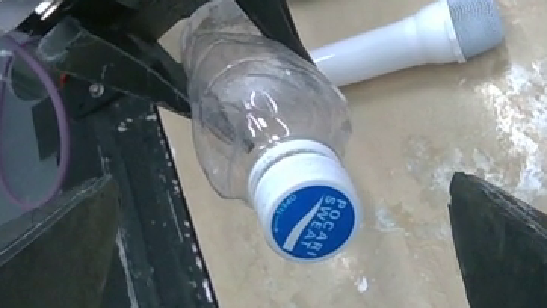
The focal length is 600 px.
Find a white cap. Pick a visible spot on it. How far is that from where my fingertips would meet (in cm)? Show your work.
Where the fingertips would meet: pixel (281, 187), depth ≈ 14.9 cm
White cap: pixel (302, 197), depth ≈ 16.3 cm
Forward = object depth − fingertip depth = 16.3 − 14.9 = 1.4 cm
Right of the fingertips ≈ 0.6 cm
Down from the fingertips ≈ 0.4 cm
Total distance = √(forward² + right² + down²) = √(1.4² + 0.6² + 0.4²) = 1.6 cm
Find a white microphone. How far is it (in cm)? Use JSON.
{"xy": [458, 27], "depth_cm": 39.9}
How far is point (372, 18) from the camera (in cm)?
48.1
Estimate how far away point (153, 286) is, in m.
0.465
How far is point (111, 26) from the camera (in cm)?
26.3
